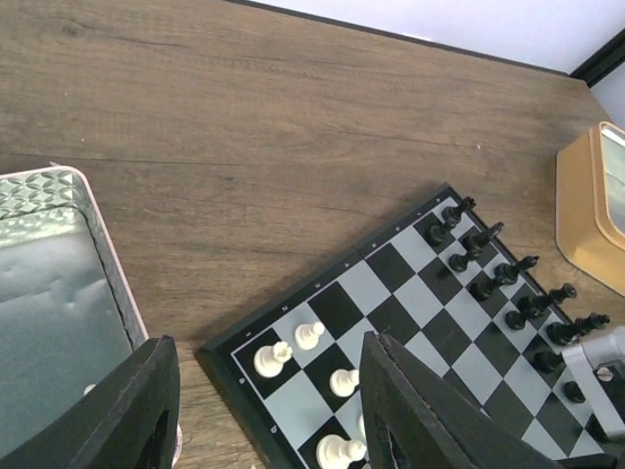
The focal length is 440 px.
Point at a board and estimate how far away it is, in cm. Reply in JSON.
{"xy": [395, 285], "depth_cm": 33.2}
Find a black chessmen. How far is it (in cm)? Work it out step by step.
Location: (475, 242)
Edge pixels: (465, 247), (498, 233)
Size in the image = √((498 - 465)² + (247 - 233)²) = 36 px
Actual size ≈ 2.9 cm
Distance from the camera = focal length · actual size / size in the image = 440 · 2.9 / 36 = 35.4 cm
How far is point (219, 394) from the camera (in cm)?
26.4
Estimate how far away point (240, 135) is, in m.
0.38
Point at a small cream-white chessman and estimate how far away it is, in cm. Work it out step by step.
Location: (269, 358)
Edge pixels: (261, 347), (281, 367)
Size in the image = √((281 - 261)² + (367 - 347)²) = 28 px
Actual size ≈ 1.6 cm
Distance from the camera = focal length · actual size / size in the image = 440 · 1.6 / 28 = 25.1 cm
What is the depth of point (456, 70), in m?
0.57
